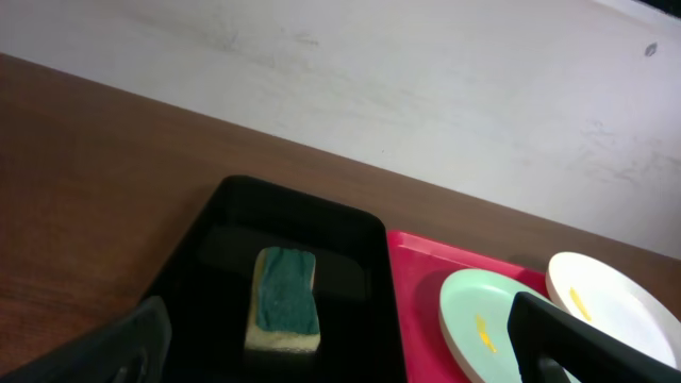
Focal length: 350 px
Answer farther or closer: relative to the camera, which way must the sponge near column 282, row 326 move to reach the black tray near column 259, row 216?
Farther
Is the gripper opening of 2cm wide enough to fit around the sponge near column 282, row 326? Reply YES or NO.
NO
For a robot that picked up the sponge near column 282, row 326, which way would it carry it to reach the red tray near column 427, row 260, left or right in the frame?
Right
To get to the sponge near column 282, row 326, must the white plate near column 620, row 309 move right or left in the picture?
Left
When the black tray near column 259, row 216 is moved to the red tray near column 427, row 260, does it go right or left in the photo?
Right
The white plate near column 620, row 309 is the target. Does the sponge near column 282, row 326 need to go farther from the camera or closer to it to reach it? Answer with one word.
Farther
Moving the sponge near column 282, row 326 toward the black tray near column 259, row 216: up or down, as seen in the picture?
Up
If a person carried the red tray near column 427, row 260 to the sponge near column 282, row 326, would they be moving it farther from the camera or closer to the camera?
Closer
